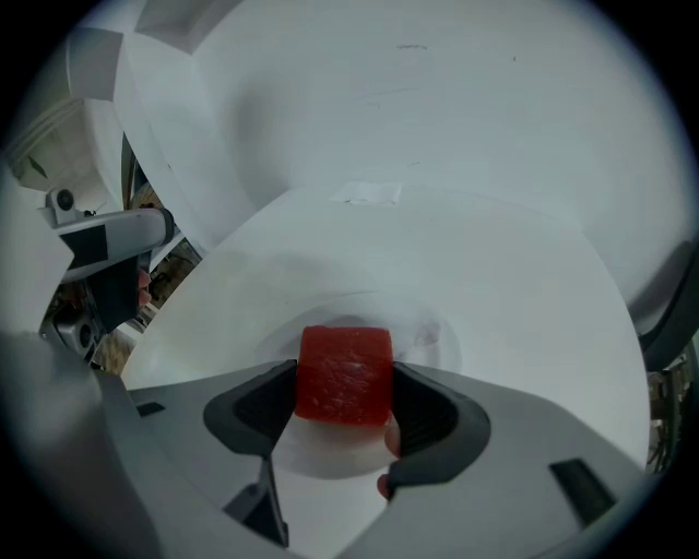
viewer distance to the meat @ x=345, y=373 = 8.6 cm.
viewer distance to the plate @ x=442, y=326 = 13.7 cm.
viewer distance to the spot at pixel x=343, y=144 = 30.3 cm.
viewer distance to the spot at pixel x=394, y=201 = 28.4 cm.
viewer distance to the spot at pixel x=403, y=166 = 29.8 cm.
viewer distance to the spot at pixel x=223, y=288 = 20.9 cm.
